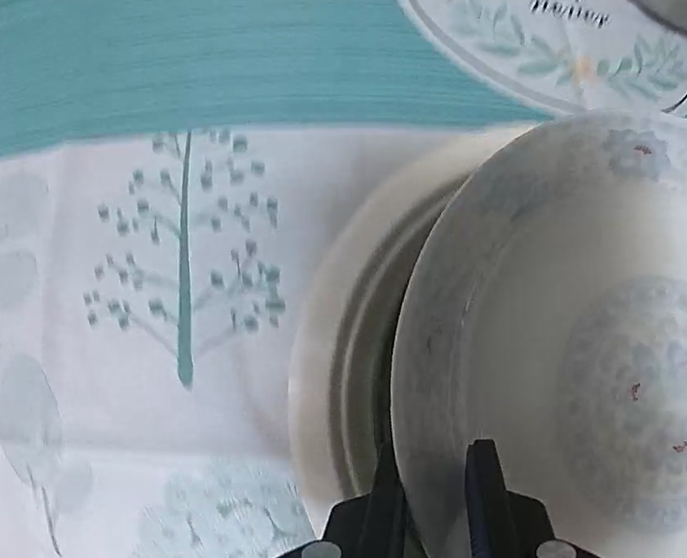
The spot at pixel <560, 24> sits 23.3 centimeters from the camera.
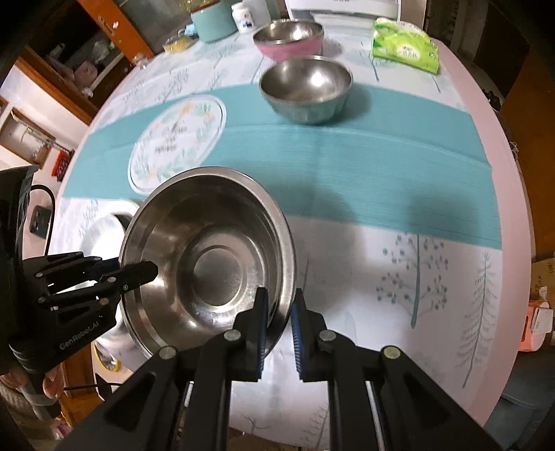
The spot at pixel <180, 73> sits 35.9 centimeters from the camera.
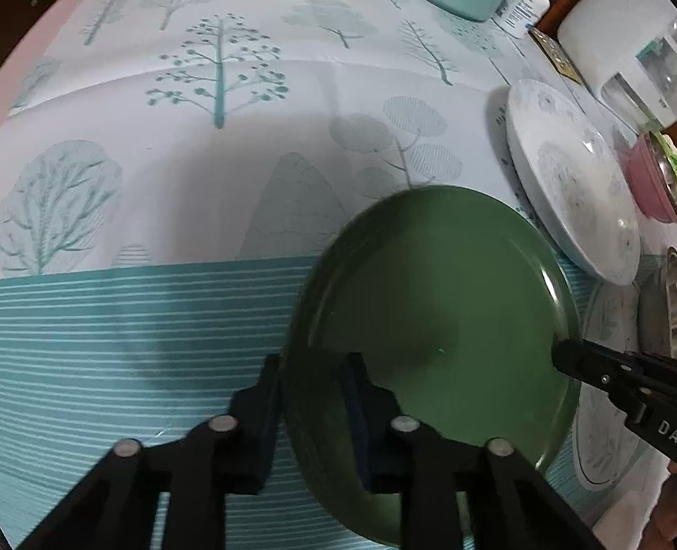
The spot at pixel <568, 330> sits 15.5 centimeters from the camera.
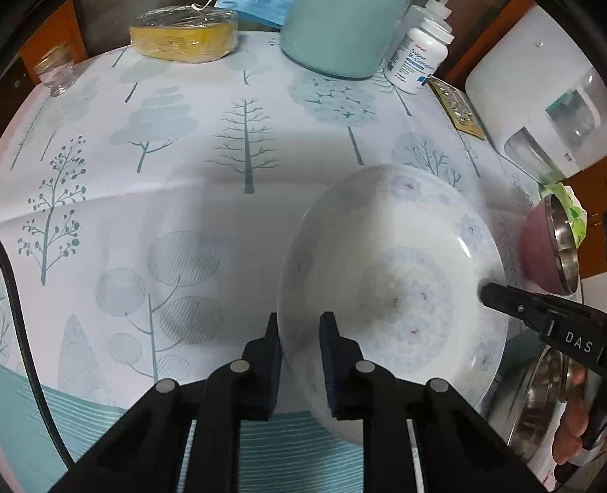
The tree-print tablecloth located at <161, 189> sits 13.3 centimeters from the camera.
